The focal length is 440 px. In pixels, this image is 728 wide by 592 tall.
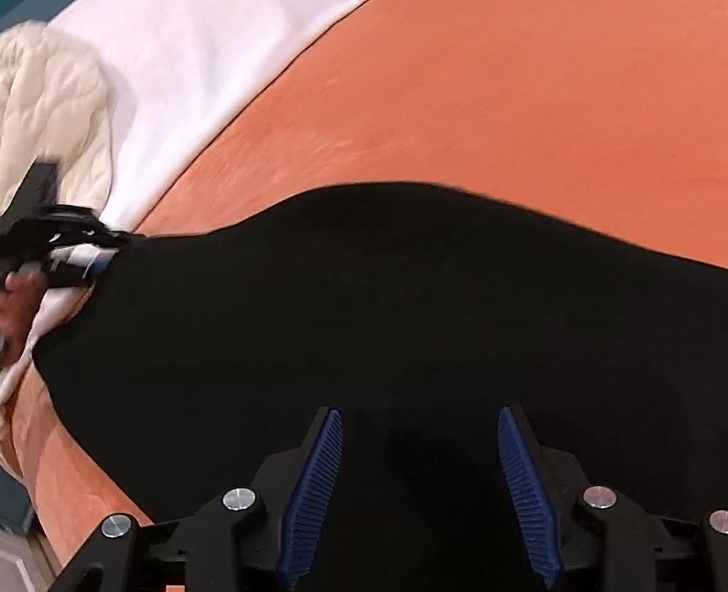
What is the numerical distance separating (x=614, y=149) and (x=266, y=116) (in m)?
0.418

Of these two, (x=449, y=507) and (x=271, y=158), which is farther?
(x=271, y=158)

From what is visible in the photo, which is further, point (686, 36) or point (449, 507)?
point (686, 36)

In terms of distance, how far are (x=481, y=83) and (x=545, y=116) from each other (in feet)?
0.290

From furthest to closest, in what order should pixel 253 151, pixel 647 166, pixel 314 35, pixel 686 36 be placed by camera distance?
pixel 314 35
pixel 253 151
pixel 686 36
pixel 647 166

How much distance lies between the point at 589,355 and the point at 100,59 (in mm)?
818

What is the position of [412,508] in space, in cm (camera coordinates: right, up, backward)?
(1.5, -7.1, -13.4)

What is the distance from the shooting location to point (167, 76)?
596 mm

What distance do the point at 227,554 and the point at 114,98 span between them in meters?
0.742

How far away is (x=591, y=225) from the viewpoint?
0.184 m

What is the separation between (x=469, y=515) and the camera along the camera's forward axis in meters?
0.123

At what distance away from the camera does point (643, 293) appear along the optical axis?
0.139 m

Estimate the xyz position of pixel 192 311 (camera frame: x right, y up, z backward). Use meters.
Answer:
(-0.109, -0.009, -0.264)

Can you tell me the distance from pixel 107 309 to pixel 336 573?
1.004 feet

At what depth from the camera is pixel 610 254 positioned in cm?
15.5

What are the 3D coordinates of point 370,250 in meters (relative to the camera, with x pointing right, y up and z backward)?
(0.003, 0.023, -0.219)

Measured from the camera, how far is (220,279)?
270mm

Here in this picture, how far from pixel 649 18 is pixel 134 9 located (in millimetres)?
813

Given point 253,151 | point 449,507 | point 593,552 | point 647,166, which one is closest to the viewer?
point 593,552

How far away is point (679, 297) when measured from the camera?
130mm

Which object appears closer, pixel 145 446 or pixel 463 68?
pixel 145 446

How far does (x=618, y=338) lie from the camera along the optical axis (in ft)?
0.441

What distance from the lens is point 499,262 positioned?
178 mm
